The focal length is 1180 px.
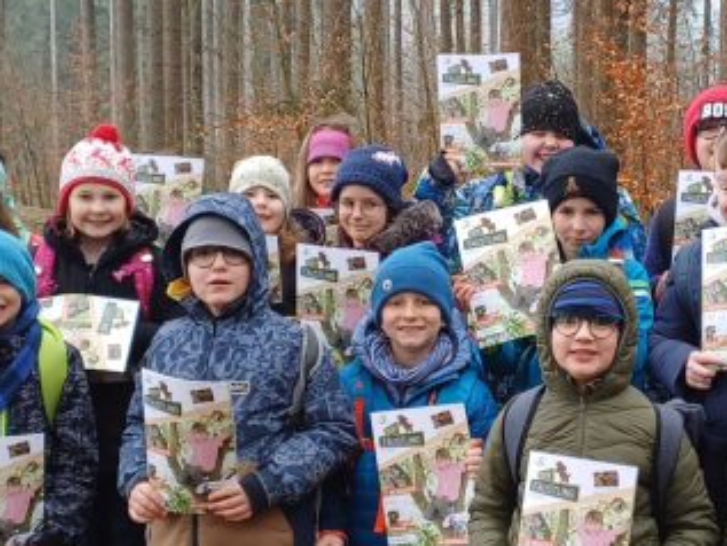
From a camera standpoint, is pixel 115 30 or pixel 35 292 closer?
pixel 35 292

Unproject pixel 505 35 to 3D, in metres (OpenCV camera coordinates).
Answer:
(1.35, -2.20, 11.00)

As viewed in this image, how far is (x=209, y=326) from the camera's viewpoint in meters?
4.18

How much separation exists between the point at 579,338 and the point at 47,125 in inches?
777

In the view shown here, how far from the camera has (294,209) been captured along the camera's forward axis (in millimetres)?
5620

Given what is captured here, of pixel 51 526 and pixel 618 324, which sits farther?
pixel 51 526

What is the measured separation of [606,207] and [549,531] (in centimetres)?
157

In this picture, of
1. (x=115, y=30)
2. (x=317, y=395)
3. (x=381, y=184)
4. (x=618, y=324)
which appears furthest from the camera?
(x=115, y=30)

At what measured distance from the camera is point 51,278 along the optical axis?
5.07 metres

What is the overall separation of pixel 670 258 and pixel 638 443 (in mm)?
1282

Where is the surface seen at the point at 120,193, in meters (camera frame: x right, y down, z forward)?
(-0.99, -0.32, 5.01)

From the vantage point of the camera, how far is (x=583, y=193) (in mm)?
4435

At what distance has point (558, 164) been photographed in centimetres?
449

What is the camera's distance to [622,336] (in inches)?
136

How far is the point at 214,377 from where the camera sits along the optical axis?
4086 millimetres

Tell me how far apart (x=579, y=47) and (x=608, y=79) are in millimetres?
1767

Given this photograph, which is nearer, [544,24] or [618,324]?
[618,324]

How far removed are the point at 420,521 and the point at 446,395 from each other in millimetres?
432

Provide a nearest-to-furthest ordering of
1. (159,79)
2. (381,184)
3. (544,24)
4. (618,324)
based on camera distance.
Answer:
(618,324) < (381,184) < (544,24) < (159,79)

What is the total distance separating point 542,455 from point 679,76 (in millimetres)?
11121

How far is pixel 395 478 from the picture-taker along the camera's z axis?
3911 mm

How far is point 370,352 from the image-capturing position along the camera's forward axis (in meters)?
4.15

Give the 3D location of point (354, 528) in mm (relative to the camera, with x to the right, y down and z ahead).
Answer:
(-24, 905, 4164)
